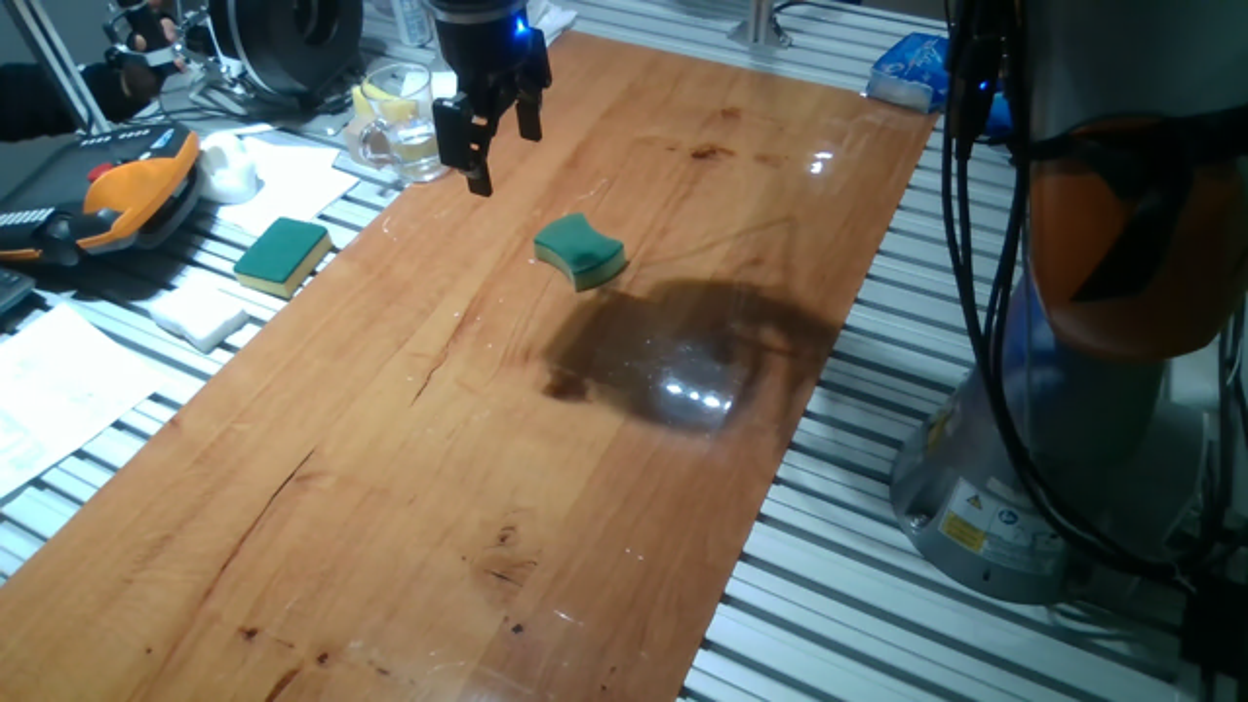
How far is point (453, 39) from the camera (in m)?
0.713
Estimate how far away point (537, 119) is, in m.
0.842
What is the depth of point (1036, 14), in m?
0.477
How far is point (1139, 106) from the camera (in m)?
0.454
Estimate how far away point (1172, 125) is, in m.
0.451
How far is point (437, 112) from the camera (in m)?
0.731
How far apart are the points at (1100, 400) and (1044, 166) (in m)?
0.232
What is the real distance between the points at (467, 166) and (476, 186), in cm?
3.7
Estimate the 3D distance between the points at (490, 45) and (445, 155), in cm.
10.0
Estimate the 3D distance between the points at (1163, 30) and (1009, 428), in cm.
31.6
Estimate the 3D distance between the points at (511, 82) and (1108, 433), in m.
0.549
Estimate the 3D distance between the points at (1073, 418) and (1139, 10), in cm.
30.9
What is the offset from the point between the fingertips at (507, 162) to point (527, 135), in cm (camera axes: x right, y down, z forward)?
1.6, -3.1, 2.4
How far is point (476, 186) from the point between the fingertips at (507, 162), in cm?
5.9
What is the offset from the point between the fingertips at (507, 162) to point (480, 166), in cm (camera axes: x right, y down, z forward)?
-1.7, 1.5, -5.5
